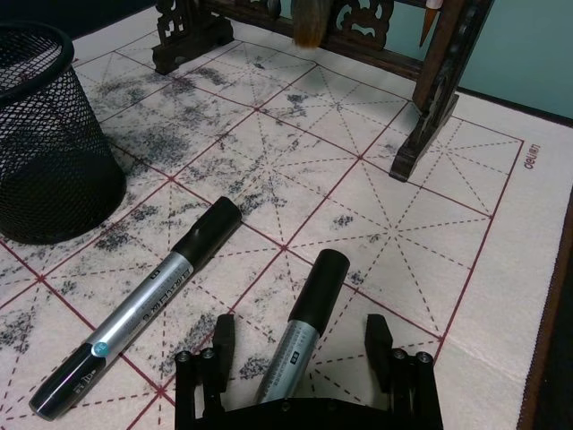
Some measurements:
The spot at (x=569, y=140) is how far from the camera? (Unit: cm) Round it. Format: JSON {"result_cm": 29}
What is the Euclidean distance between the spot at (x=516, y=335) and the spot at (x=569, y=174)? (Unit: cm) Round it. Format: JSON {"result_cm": 15}
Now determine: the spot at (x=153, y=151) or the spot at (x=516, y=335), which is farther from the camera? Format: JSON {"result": "spot at (x=153, y=151)"}
